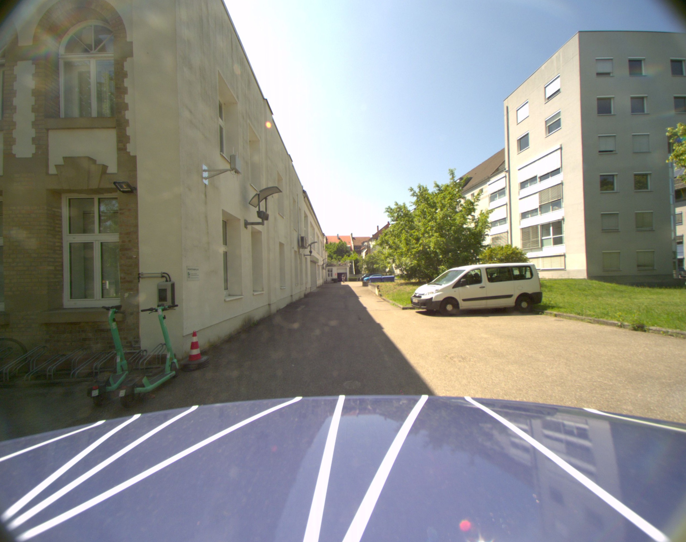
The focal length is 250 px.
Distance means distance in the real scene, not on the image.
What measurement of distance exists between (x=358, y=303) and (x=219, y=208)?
9.68 metres

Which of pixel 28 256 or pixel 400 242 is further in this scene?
pixel 400 242

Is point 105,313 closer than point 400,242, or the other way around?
point 105,313

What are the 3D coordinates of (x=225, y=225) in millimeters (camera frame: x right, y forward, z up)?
(-3431, 7111, 1328)

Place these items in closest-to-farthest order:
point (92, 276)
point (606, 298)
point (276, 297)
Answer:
point (92, 276) → point (276, 297) → point (606, 298)

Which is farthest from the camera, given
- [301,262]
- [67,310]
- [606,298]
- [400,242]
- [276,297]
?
[400,242]

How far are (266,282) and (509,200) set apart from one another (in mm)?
28283

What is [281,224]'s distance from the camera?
1241 centimetres

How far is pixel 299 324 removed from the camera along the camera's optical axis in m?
8.51

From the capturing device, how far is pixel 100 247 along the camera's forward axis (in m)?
4.75

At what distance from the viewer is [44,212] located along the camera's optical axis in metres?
4.57

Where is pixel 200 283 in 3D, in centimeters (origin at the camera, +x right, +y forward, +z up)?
(-301, 512, -27)

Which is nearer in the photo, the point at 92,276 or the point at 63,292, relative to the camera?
the point at 63,292

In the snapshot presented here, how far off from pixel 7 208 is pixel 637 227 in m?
33.1

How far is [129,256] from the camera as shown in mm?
4513

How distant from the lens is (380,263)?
65.4 m

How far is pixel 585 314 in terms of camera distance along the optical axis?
7665mm

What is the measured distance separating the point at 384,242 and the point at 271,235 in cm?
1235

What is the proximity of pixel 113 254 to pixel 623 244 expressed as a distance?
30.2 metres

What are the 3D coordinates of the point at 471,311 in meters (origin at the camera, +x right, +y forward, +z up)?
(4.77, 9.14, -1.52)

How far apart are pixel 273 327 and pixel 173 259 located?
4393 millimetres

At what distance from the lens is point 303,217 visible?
19845 millimetres

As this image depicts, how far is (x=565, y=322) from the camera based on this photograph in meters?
7.92
